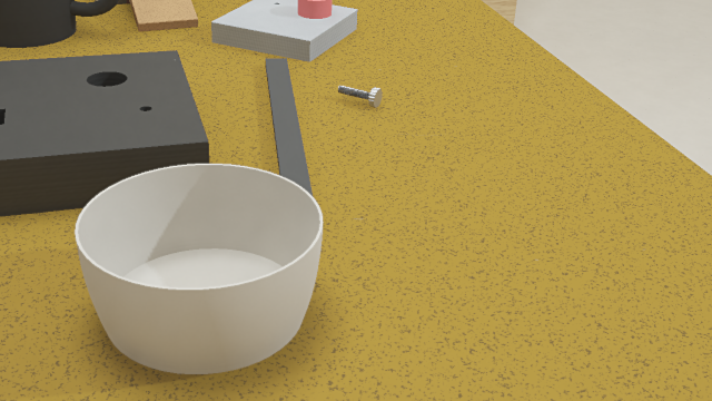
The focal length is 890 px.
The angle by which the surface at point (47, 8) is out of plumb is 2°.
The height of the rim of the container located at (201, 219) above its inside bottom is 39 mm.
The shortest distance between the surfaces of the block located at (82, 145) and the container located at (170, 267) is 48 mm.
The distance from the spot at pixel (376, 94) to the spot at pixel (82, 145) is 191 mm.
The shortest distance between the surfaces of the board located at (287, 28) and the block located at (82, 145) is 93 mm.
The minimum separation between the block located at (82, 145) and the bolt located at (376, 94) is 95 mm.
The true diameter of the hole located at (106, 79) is 22 mm.
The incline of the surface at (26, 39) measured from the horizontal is 86°.
